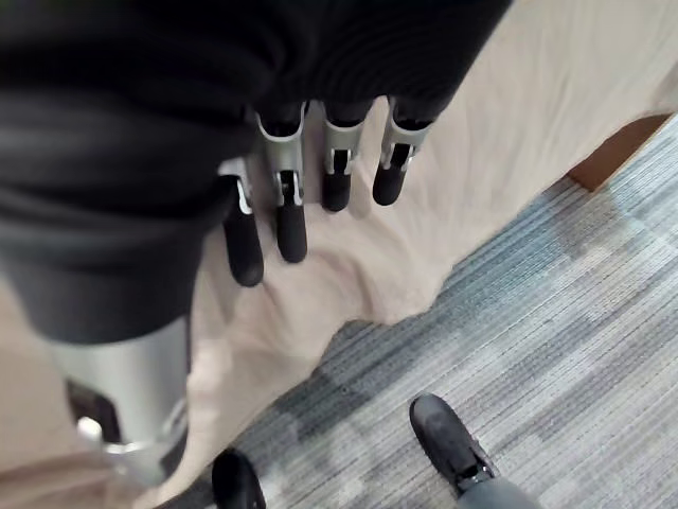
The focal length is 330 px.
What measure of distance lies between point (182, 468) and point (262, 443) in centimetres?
38.1

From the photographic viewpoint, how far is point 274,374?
7.06 inches

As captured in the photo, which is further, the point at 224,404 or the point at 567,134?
the point at 567,134

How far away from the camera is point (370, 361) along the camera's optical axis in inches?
21.75

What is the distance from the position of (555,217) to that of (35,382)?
75.7 centimetres

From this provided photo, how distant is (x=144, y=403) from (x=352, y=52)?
0.082 meters

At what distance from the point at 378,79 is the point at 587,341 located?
660mm

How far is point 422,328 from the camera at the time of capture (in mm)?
570

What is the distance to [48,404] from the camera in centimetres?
11.9

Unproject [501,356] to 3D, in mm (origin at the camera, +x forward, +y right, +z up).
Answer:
(553, 283, -139)

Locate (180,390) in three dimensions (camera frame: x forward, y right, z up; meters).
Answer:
(0.075, -0.034, -0.026)

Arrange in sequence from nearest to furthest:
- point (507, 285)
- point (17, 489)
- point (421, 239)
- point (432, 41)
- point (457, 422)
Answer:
1. point (432, 41)
2. point (17, 489)
3. point (421, 239)
4. point (457, 422)
5. point (507, 285)

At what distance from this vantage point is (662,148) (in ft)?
2.251

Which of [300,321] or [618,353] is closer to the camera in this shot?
[300,321]

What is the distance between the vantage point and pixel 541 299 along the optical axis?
583 millimetres

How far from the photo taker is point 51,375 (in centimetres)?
11.5

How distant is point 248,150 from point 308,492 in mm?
553

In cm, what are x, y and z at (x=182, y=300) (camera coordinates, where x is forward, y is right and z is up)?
(6.5, -2.9, -0.5)

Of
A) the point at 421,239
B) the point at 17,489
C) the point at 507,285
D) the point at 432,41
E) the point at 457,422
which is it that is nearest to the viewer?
the point at 432,41

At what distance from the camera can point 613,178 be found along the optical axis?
26.11 inches

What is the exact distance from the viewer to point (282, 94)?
0.241 feet

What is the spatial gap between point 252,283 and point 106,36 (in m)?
0.111

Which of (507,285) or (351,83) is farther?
(507,285)
